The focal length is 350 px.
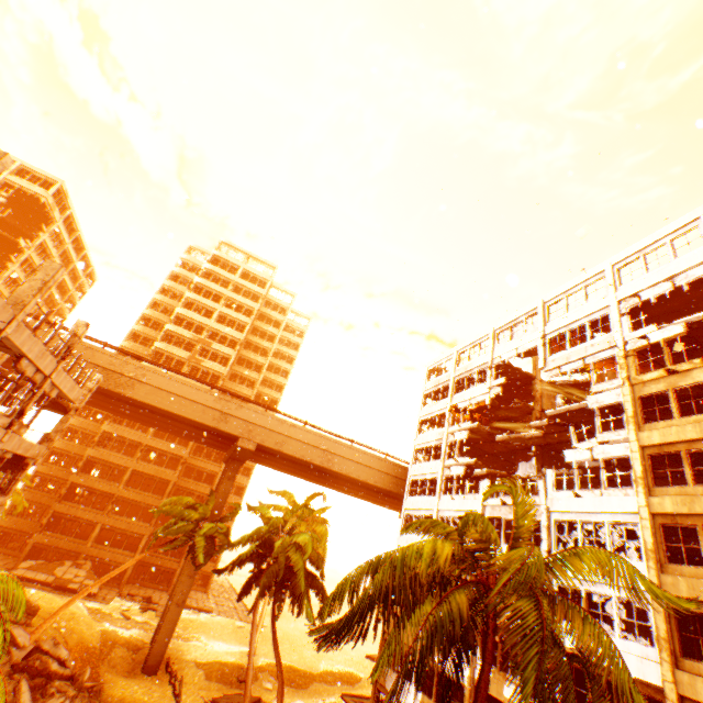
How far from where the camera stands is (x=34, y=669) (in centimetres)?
1516

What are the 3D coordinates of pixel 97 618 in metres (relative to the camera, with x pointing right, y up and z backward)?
(-21.56, -22.67, -29.80)

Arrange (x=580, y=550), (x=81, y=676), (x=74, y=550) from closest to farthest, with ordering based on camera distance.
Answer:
(x=580, y=550), (x=81, y=676), (x=74, y=550)

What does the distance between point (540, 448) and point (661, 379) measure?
12.5m

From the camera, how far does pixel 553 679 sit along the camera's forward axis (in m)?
7.84

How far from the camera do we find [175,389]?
99.9ft

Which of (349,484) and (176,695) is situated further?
(349,484)

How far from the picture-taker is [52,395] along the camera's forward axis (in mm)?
17078

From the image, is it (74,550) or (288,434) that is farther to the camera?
(74,550)

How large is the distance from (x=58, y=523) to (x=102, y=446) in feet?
29.9

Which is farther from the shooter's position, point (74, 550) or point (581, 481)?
point (74, 550)

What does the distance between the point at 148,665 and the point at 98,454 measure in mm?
23254

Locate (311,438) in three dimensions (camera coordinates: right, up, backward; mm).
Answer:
(-3857, -8400, -33812)

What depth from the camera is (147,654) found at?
2731 cm

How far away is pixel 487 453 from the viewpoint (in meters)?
32.5

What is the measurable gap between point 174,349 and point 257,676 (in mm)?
37260

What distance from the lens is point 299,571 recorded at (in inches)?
941

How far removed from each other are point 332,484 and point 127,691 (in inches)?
955

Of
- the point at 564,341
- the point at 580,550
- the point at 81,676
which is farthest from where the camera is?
the point at 564,341

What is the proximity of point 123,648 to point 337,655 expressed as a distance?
23.9 m

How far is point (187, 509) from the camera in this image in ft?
76.8

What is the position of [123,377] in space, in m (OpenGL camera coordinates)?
(-18.98, -2.15, -29.27)

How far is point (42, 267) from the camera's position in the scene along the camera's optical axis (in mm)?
12742
